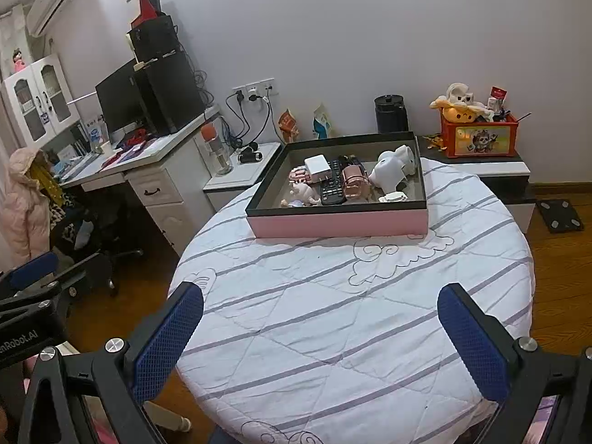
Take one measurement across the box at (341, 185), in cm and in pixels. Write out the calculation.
Actual size ≈ 29.4 cm
Edges: (258, 189), (423, 183)
Apparent size = √((423 - 258)² + (189 - 183)²) = 165 px
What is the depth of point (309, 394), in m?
0.243
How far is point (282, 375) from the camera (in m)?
0.267
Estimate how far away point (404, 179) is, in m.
0.495
